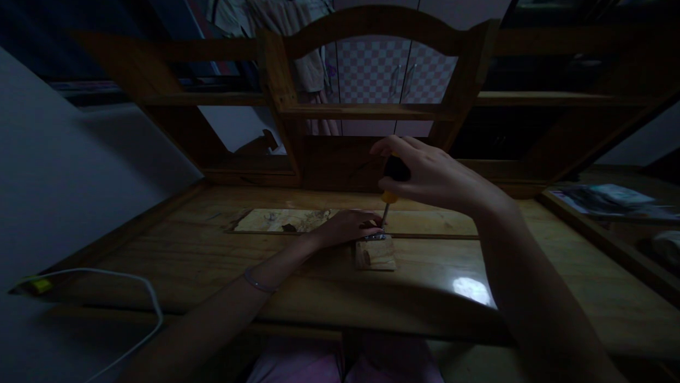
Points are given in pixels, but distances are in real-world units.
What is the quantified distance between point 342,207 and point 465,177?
0.314m

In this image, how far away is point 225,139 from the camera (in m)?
0.897

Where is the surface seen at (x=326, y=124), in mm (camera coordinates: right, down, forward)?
(-79, -535, 1046)

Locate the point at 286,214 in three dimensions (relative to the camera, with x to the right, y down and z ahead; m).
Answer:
(-0.124, 0.073, 0.411)

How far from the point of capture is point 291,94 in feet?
1.299

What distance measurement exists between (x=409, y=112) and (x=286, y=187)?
41.5cm

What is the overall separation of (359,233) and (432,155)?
0.664ft

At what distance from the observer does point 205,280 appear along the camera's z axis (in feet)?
0.969

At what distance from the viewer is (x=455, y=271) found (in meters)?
0.271

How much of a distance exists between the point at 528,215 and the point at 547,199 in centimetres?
10.5

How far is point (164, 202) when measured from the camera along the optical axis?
512mm

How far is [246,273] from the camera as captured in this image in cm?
25.2

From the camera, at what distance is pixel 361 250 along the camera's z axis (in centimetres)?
31.2

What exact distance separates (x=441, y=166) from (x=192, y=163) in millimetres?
630

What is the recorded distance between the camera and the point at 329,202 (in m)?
0.463

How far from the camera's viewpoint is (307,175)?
508 millimetres

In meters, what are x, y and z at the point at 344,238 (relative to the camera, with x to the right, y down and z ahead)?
(0.008, 0.106, 0.284)
